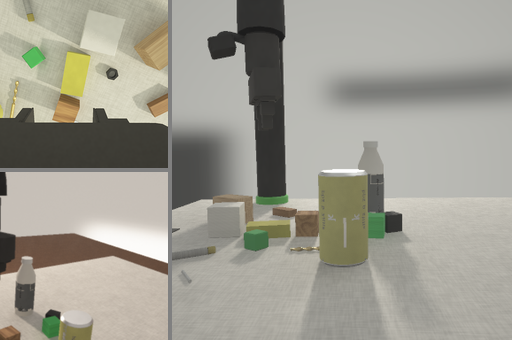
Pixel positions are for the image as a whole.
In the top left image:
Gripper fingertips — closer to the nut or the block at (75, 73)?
the block

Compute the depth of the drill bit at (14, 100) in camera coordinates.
approximately 32.3 cm

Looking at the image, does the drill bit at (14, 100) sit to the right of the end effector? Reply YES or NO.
NO

